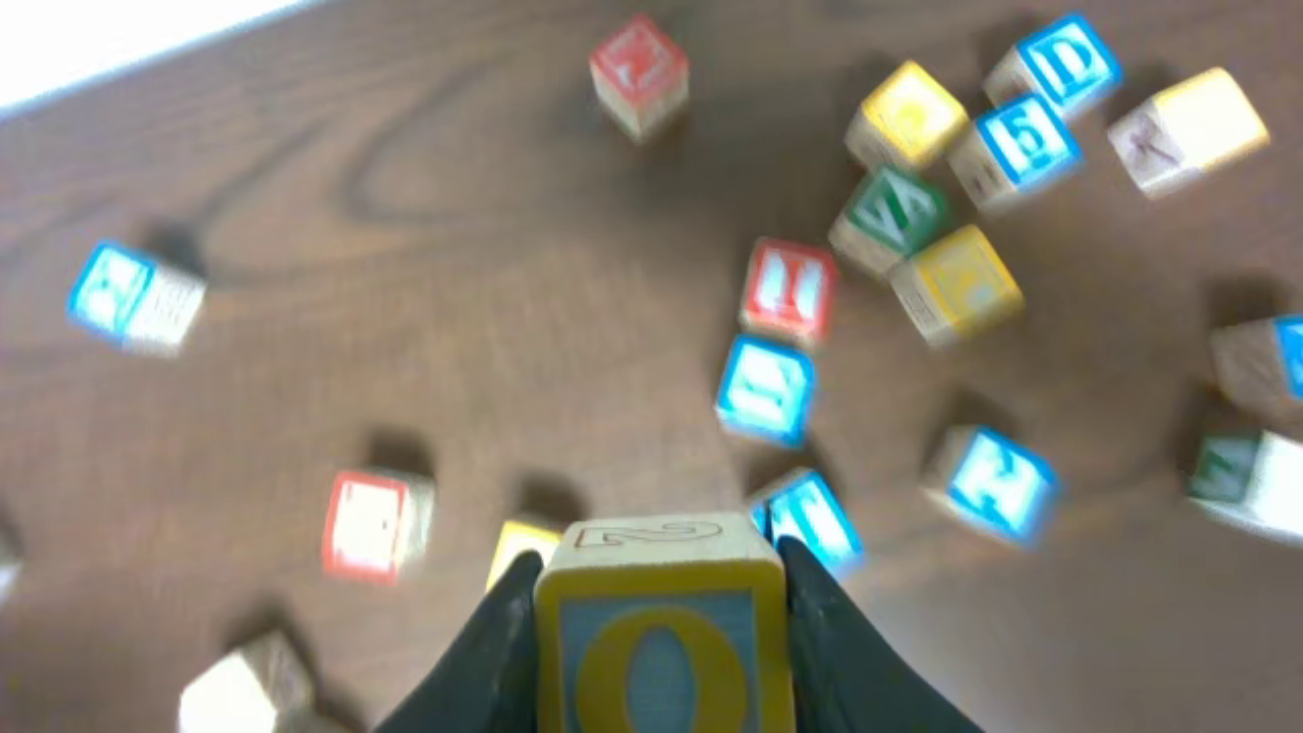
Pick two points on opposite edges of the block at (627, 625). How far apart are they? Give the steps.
Actual size ≈ 2.8 cm
Edges: (538, 627), (784, 622)
Size in pixels = √((784 − 538)² + (627 − 622)²) = 246 px
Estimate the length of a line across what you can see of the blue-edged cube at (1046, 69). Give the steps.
Actual size ≈ 3.7 cm
Edges: (1024, 39), (1078, 113)
Size in pixels = √((1078 − 1024)² + (113 − 39)²) = 92 px
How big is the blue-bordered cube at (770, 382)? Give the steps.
Actual size ≈ 3.7 cm
Edges: (755, 437), (781, 345)
Size in pixels = √((781 − 755)² + (437 − 345)²) = 96 px
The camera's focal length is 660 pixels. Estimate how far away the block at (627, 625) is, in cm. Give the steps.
Depth = focal length × actual size / size in pixels = 660 × 2.8 / 246 = 7.5 cm
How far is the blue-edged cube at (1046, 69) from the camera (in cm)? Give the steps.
Depth = focal length × actual size / size in pixels = 660 × 3.7 / 92 = 26.5 cm
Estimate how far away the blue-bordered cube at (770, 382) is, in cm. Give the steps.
Depth = focal length × actual size / size in pixels = 660 × 3.7 / 96 = 25.4 cm
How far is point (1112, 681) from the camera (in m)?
0.262
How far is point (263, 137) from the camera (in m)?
0.308
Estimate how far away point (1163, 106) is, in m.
0.259
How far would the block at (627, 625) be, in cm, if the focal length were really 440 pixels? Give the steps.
Depth = focal length × actual size / size in pixels = 440 × 2.8 / 246 = 5.0 cm
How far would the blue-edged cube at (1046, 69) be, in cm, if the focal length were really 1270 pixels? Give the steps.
Depth = focal length × actual size / size in pixels = 1270 × 3.7 / 92 = 51.1 cm
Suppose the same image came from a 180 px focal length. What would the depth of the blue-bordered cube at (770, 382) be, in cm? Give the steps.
Depth = focal length × actual size / size in pixels = 180 × 3.7 / 96 = 6.9 cm
